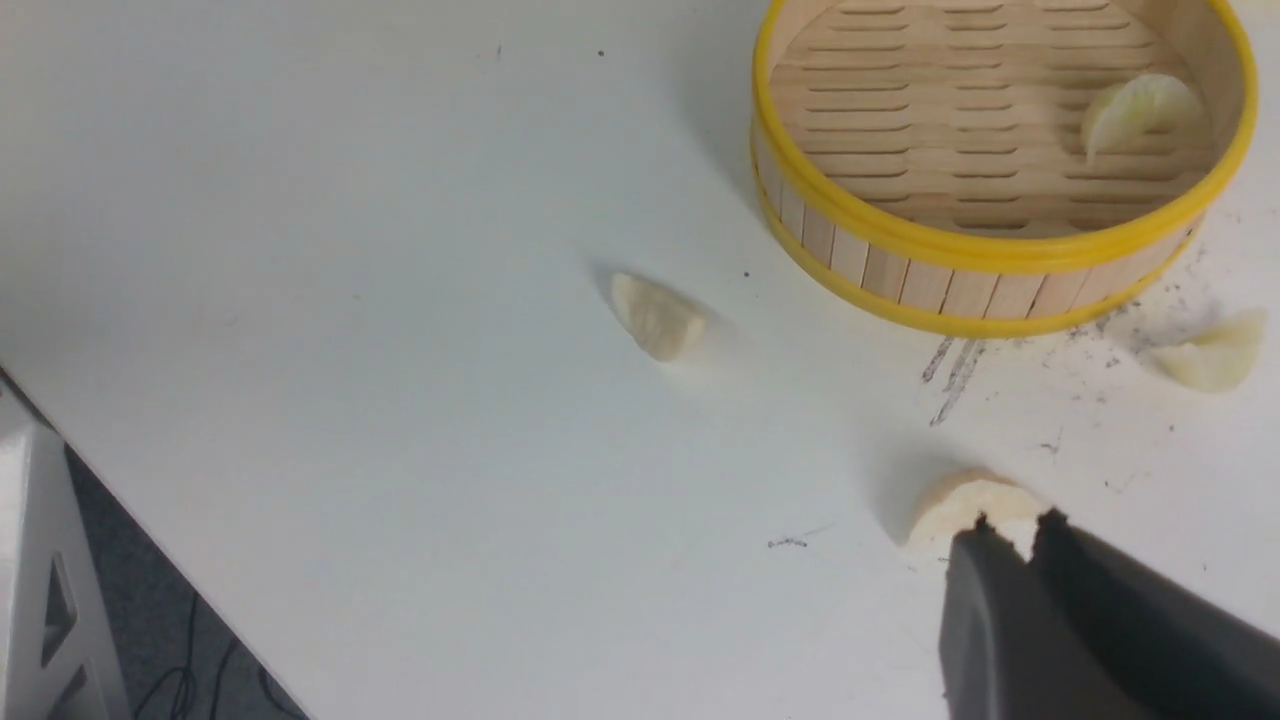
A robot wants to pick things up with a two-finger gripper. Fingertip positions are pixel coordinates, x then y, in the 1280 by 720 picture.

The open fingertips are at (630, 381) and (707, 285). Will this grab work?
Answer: Yes

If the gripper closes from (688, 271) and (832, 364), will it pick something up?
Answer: No

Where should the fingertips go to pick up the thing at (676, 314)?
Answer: [[612, 269], [705, 365]]

